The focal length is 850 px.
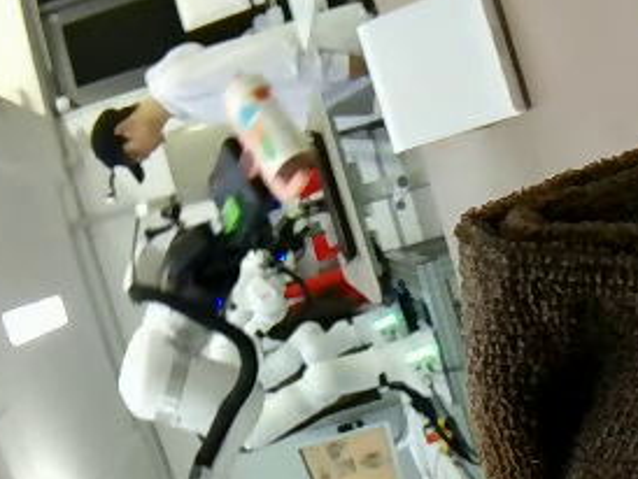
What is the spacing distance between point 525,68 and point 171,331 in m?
0.534

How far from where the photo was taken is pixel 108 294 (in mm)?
5879

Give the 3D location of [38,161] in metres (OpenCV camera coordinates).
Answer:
(-1.884, -0.544, 5.504)

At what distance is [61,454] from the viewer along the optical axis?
161.95 inches

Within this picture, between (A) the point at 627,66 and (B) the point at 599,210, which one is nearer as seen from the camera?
(B) the point at 599,210

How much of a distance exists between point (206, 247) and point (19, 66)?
17.526 feet

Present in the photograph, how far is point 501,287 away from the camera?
0.116 meters

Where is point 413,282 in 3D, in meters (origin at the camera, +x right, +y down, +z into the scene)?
(0.284, 0.129, 2.556)

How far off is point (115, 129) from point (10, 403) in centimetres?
183.1

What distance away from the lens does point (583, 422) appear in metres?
0.116

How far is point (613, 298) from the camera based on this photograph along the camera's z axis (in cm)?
11.0

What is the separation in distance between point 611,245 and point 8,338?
166.28 inches

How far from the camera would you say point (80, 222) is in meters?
5.909

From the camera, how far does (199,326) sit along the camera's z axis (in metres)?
0.960

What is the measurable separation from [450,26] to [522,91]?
7.5cm

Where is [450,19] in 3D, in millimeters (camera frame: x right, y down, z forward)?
(96, -167, 621)

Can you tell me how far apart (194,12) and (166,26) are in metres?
1.309

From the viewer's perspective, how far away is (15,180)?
4.893 m

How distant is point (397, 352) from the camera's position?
93.86 inches
